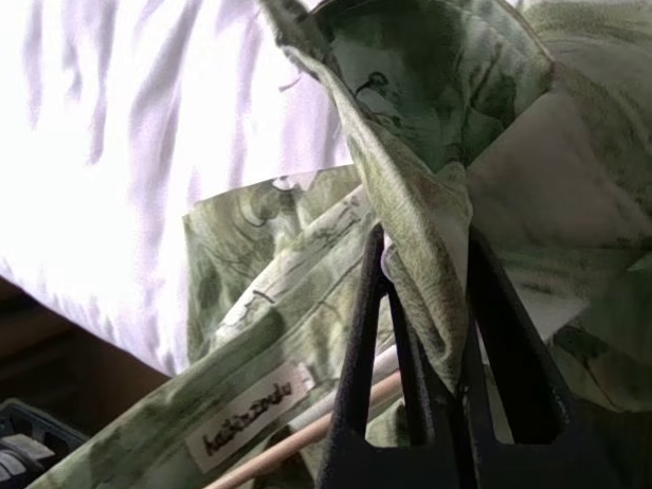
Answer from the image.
Prompt: I want to know how far the point at column 241, row 269 is from the camera.
[a] 0.417 m [b] 3.327 m [c] 0.833 m [d] 1.665 m
Response: a

Prompt: Which sits in front relative to the camera, the point at column 143, row 214 or the point at column 29, row 209?
[a] the point at column 29, row 209 [b] the point at column 143, row 214
Response: b

Prompt: How far does the point at column 206, row 284 lie from the point of view of this shot?
[a] 0.120 m [b] 0.448 m [c] 0.231 m
Response: b

Prompt: Work out how far the point at column 125, row 323 is from the camera's viewpoint.
[a] 0.812 m [b] 0.535 m
Response: b

Prompt: distance camera the point at column 165, row 223
[a] 0.216 m [b] 0.320 m [c] 0.473 m [d] 0.699 m
Response: c

